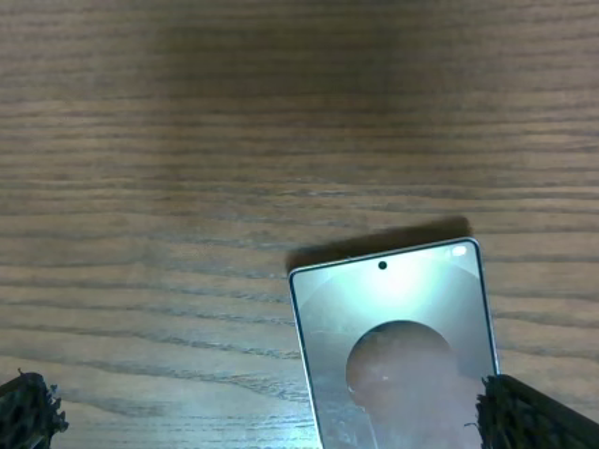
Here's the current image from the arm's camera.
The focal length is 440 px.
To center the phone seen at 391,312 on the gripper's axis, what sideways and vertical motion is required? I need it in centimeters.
right 5.3, down 3.1
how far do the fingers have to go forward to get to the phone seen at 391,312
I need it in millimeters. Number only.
78
